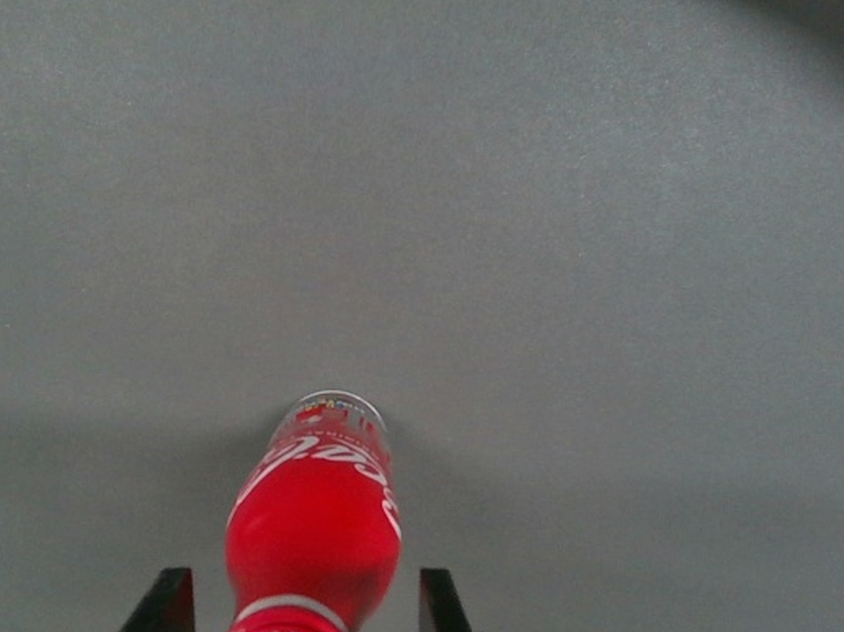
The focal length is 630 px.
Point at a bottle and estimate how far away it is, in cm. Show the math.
Position in the image: (314, 536)
Endpoints: (229, 573), (384, 594)
Apparent size = √((384 − 229)² + (594 − 573)²) = 156 px
Physical size ≈ 4.1 cm
Depth = focal length × physical size / apparent size = 630 × 4.1 / 156 = 16.6 cm
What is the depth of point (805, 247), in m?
0.275
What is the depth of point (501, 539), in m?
0.300
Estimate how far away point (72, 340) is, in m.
0.288
